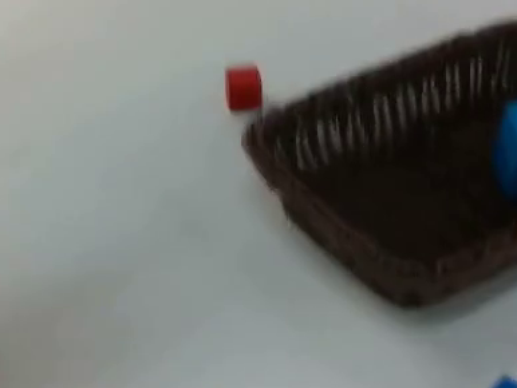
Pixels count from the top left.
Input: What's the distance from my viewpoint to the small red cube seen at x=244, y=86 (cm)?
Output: The small red cube seen at x=244, y=86 sits about 69.1 centimetres away.
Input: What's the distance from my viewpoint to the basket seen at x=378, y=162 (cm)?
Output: The basket seen at x=378, y=162 sits about 62.3 centimetres away.
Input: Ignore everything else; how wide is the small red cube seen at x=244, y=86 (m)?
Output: It's about 0.030 metres across.
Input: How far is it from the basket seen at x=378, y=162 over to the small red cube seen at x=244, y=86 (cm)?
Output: 13.6 centimetres or so.
